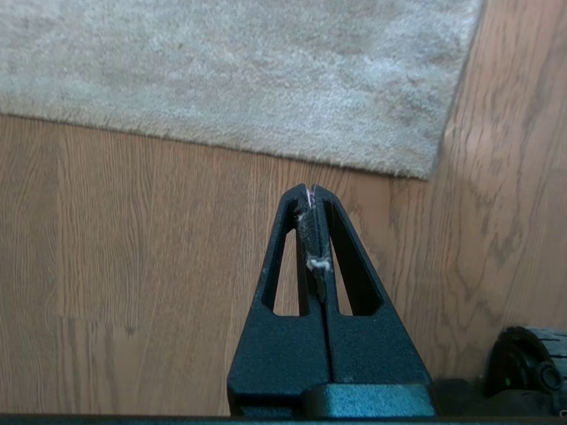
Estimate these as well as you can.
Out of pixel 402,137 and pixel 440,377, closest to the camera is pixel 402,137.
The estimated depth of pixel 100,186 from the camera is 20.3 inches.
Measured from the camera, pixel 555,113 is 19.1 inches away.
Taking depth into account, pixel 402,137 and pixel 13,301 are 23.8 inches apart.
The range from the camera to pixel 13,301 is 22.3 inches.
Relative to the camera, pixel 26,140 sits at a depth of 19.9 inches.
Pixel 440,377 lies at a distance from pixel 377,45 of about 18.8 inches.
